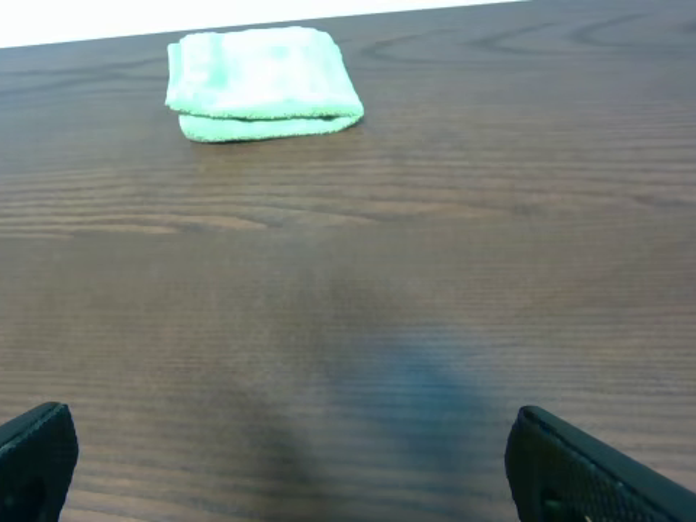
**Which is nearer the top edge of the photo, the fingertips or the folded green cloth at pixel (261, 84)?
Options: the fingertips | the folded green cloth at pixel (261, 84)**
the folded green cloth at pixel (261, 84)

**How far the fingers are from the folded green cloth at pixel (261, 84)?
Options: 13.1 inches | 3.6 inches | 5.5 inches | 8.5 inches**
13.1 inches

